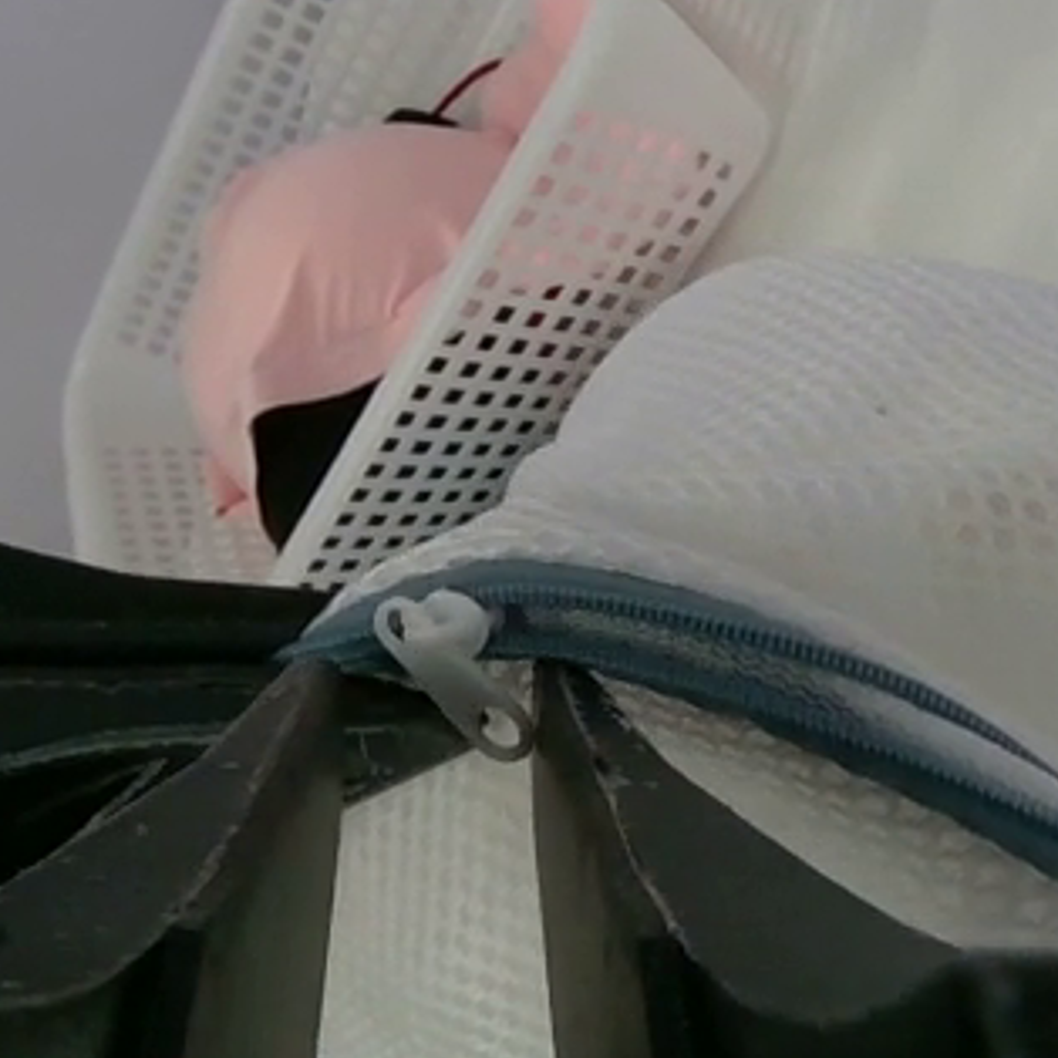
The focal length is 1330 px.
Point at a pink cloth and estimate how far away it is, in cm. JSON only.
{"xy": [328, 237], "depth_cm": 45.9}
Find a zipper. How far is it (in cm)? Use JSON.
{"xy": [695, 648], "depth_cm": 13.7}
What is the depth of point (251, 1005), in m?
0.080
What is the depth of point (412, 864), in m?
0.170
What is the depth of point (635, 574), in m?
0.143
